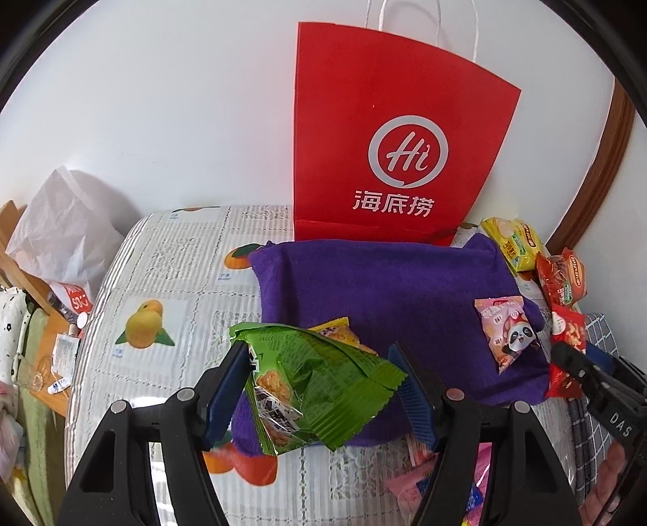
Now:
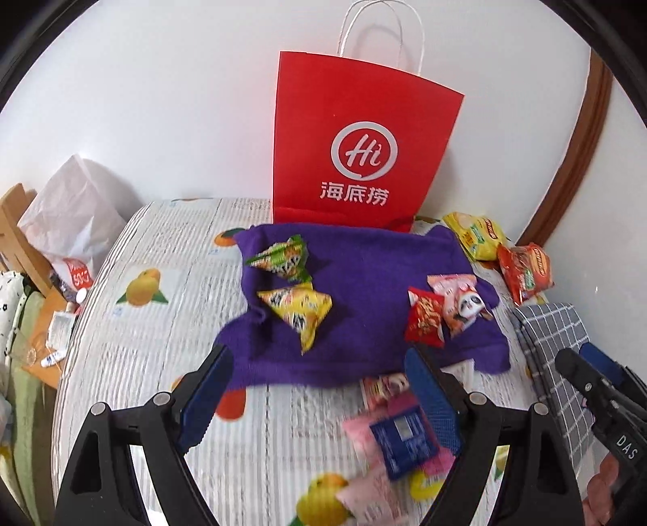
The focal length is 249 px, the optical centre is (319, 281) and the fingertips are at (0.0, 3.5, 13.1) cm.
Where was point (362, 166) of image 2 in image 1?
[406, 172]
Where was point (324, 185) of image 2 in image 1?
[358, 194]
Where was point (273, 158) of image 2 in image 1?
[294, 159]
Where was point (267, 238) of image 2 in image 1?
[290, 262]
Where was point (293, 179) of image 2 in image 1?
[319, 185]
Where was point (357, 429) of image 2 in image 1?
[402, 487]
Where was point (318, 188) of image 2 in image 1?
[350, 197]
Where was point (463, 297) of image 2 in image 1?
[514, 327]
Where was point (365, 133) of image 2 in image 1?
[411, 130]
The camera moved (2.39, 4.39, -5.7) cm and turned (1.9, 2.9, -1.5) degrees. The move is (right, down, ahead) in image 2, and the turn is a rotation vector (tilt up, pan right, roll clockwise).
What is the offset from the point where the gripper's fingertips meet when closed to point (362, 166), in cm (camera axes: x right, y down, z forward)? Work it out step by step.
Match in image 1: (406, 172)
Lens distortion: too large to triangulate
Depth: about 29.2 cm
Right of the camera: about 5.5 cm
Down from the camera: about -14.6 cm
From the fingertips = (right, down, depth) - fingertips = (5.5, -14.6, 29.2) - (0.0, 3.5, 13.1) = (5.5, -18.1, 16.1) cm
If I closed now, would that point be between the fingertips? no
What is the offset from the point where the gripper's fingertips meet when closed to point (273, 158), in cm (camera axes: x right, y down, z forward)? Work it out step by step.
Match in image 1: (294, 159)
Lens distortion: too large to triangulate
Depth: about 28.5 cm
Right of the camera: about -5.8 cm
Down from the camera: about -15.6 cm
From the fingertips = (right, down, depth) - fingertips = (-5.8, -15.6, 28.5) - (0.0, 3.5, 13.1) = (-5.8, -19.1, 15.4) cm
If I closed now, would that point be between the fingertips? no
